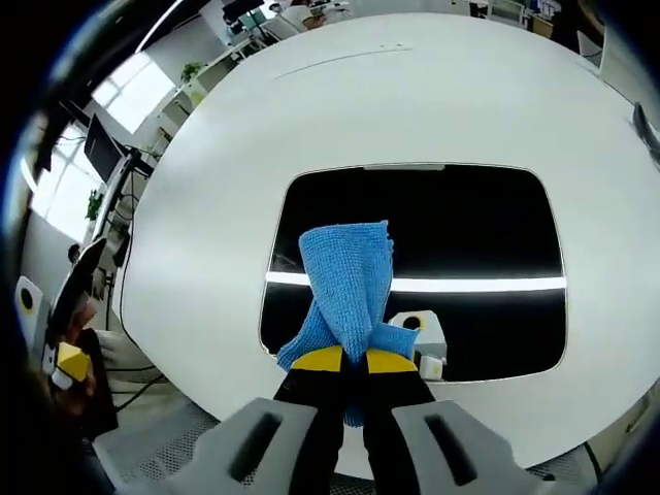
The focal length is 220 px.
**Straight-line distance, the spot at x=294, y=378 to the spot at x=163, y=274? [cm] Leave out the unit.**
29.8

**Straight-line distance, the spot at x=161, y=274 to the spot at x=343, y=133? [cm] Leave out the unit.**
32.1

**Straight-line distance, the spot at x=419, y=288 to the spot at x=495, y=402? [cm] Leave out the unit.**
10.4

